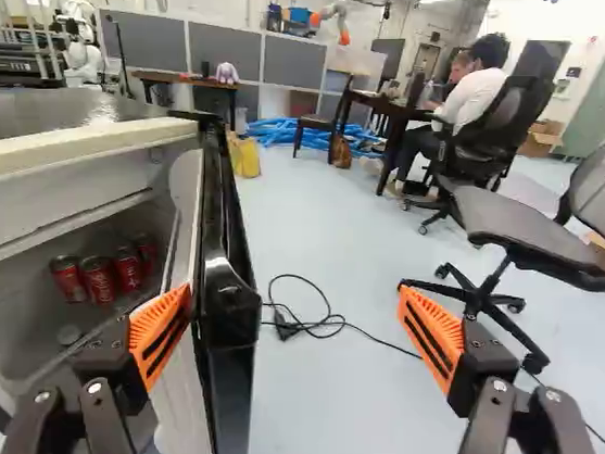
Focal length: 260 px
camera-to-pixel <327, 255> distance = 1.55 meters
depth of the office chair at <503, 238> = 0.86 meters
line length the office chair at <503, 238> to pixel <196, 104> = 3.38 meters
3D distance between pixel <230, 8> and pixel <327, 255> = 7.09 meters
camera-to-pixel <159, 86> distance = 2.99 meters
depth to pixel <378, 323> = 1.17 meters
